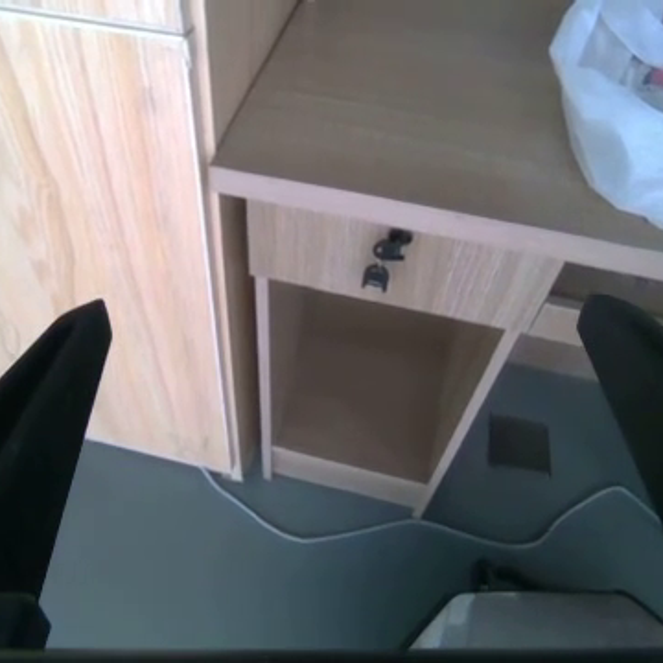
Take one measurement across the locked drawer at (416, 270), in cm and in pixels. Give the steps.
Physical size ≈ 29.2 cm
Endpoints: (250, 238), (544, 296)
Size in pixels = √((544 - 250)² + (296 - 238)²) = 300 px
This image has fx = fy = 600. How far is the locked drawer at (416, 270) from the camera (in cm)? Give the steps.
Distance from the camera = focal length × physical size / size in pixels = 600 × 29.2 / 300 = 58.4 cm
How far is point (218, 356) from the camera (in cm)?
76.6
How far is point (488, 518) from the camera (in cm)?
107.8
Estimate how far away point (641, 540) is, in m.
1.051
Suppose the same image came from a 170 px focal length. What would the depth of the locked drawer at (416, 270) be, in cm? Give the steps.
Distance from the camera = focal length × physical size / size in pixels = 170 × 29.2 / 300 = 16.5 cm
